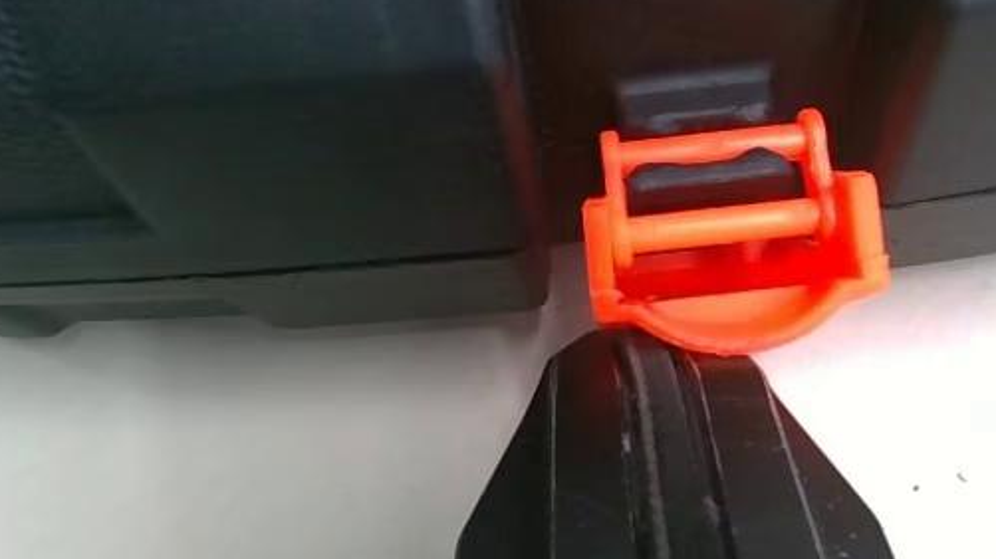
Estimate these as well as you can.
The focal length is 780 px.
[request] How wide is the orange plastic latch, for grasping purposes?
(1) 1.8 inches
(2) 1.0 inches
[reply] (2)
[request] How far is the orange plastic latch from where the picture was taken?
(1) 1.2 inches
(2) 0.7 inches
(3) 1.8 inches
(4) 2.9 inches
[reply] (4)
